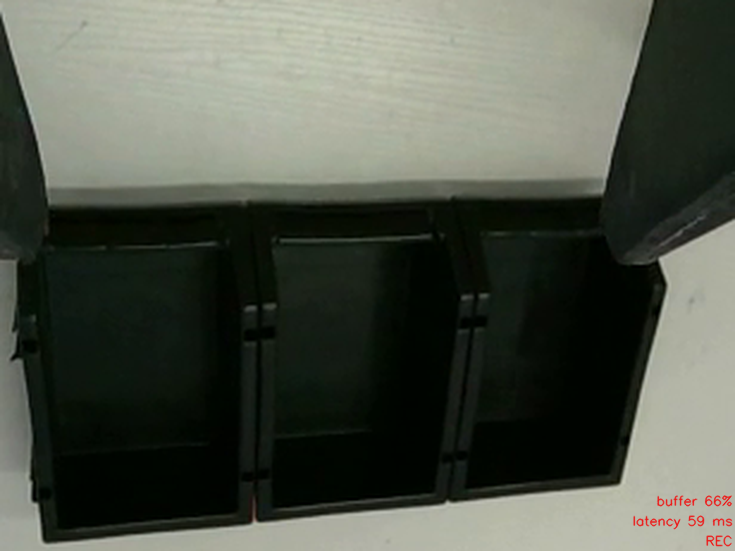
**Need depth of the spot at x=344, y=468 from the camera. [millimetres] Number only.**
594

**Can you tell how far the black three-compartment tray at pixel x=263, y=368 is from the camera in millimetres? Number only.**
504

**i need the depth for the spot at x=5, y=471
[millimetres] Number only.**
568

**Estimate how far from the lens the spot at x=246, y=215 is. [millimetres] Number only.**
521

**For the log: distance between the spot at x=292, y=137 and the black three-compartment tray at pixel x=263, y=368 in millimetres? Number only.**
134

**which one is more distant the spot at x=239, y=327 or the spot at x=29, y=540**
spot at x=29, y=540

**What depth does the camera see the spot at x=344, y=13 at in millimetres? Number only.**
525

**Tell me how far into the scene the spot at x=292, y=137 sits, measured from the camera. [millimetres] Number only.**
543

